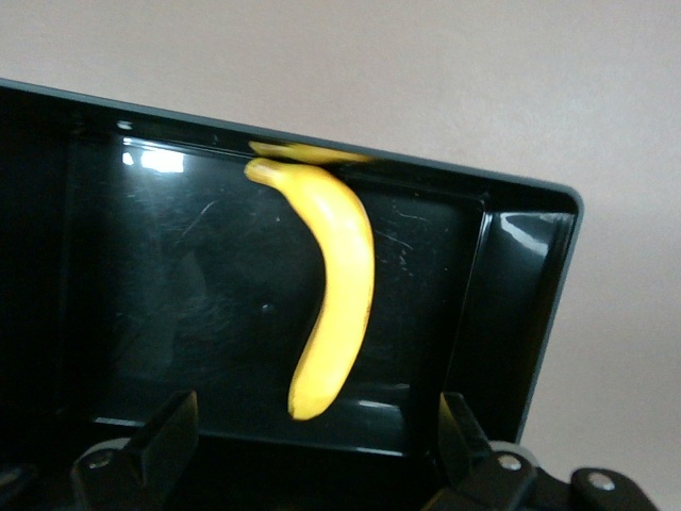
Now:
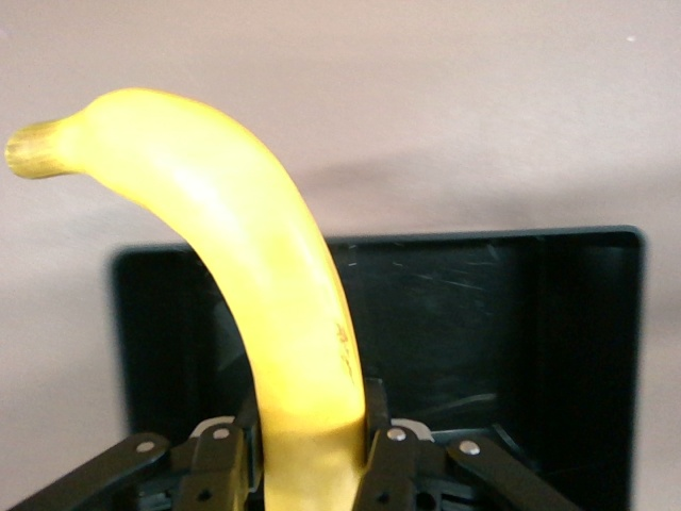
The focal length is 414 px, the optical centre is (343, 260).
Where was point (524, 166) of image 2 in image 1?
[482, 100]
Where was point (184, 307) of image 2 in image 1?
[68, 186]
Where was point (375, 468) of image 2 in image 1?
on the gripper
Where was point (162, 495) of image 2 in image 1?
on the gripper
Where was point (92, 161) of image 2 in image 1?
moved
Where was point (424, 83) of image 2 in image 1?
out of view
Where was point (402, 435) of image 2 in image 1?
on the gripper
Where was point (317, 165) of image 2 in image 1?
[247, 51]
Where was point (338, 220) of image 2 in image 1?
[261, 121]
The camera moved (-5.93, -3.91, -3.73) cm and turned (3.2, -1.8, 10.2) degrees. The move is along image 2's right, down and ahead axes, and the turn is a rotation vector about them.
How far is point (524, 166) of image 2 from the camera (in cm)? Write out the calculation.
Same point in image 1: (482, 100)
Lens distortion: small
Without the rotation = (482, 100) rotated by (-3.2, 1.8, -10.2) degrees = (465, 102)
Disparity in y = 102 − 166 = -64 px
Pixels from centre = 102 − 260 = -158 px
Depth = (focal length × move down − pixels from centre × move ahead) ÷ disparity = (414 × (-3.91) − (-158) × (-3.73)) ÷ (-64) = (-1618.74 − 589.34) ÷ (-64) = -2208.08 ÷ (-64) = 34.5 cm
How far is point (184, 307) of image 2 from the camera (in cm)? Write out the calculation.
Same point in image 1: (68, 186)
Lens distortion: small
Without the rotation = (68, 186) rotated by (-3.2, 1.8, -10.2) degrees = (81, 258)
Disparity in x = 81 − 184 = -103 px
Pixels from centre = 81 − 343 = -262 px
Depth = (focal length × move right − pixels from centre × move ahead) ÷ disparity = (414 × (-5.93) − (-262) × (-3.73)) ÷ (-103) = (-2455.02 − 977.26) ÷ (-103) = -3432.28 ÷ (-103) = 33.3 cm
